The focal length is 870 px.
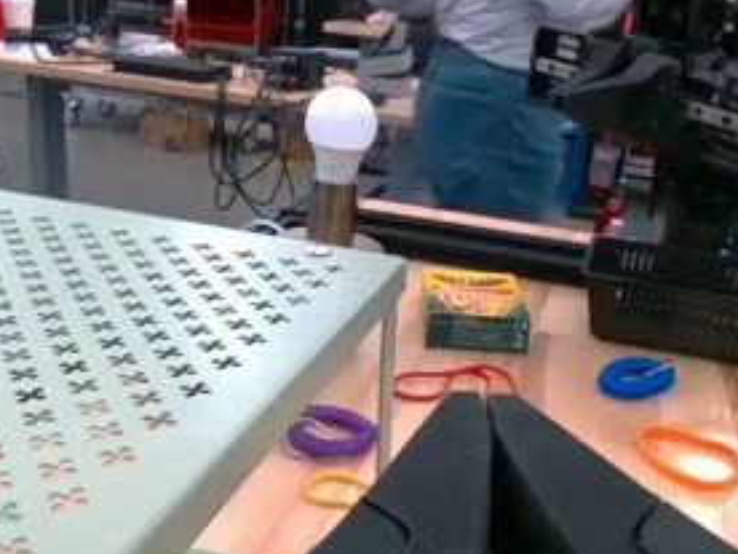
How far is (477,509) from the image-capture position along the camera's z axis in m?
0.074

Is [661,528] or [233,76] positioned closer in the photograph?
[661,528]

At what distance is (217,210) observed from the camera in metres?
3.438

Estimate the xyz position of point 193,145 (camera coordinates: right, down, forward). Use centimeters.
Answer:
(-81.4, -61.2, 409.9)

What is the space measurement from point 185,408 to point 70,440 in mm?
25

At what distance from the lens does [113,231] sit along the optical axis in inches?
12.19

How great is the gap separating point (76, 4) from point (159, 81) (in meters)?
3.243

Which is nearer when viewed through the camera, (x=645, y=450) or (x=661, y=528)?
(x=661, y=528)

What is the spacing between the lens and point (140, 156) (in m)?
4.145

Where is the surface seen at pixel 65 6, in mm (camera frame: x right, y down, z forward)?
(-1762, -1572, 5128)

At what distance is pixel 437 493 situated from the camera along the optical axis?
7.6 cm

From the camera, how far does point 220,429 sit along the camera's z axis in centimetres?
18.4

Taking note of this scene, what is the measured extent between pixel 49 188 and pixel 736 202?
2550 mm

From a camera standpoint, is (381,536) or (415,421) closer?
(381,536)

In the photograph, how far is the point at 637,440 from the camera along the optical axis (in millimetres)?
501

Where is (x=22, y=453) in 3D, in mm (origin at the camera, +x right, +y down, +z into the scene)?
(-67, 34, 171)

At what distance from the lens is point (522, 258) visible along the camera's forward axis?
2.517ft

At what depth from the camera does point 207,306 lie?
0.251 m

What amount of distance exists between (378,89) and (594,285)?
5.269ft

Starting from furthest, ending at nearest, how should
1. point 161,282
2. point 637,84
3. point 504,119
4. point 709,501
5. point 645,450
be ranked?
point 504,119, point 637,84, point 645,450, point 709,501, point 161,282

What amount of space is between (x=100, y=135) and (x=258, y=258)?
4.387m

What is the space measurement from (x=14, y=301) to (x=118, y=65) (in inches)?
87.77

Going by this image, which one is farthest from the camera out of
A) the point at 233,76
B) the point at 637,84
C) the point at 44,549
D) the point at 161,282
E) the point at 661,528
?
the point at 233,76
